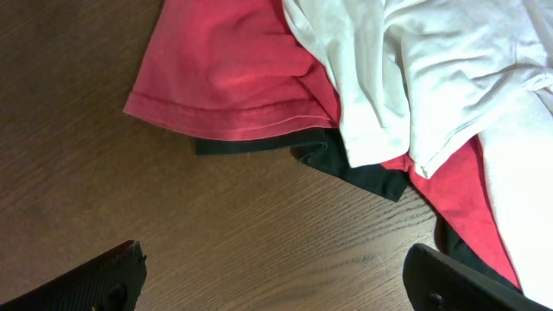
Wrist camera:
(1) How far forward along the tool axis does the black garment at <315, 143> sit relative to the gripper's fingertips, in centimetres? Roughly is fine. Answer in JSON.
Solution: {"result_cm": 11}
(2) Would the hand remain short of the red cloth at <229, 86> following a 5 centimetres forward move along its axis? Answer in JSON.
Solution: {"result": true}
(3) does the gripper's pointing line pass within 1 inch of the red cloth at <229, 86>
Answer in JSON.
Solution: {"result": false}
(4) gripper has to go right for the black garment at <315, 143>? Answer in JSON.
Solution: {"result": true}
